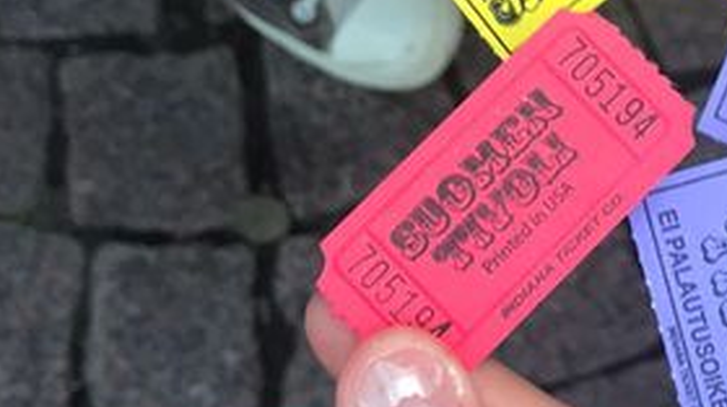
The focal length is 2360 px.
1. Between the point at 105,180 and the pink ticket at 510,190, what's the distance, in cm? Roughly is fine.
13 cm
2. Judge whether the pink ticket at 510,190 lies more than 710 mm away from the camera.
No
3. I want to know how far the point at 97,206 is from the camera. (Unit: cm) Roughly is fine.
40 cm
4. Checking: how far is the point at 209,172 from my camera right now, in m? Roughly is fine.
0.41 m
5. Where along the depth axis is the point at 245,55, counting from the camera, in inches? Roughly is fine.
16 in
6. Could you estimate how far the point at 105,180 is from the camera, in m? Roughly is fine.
0.41 m
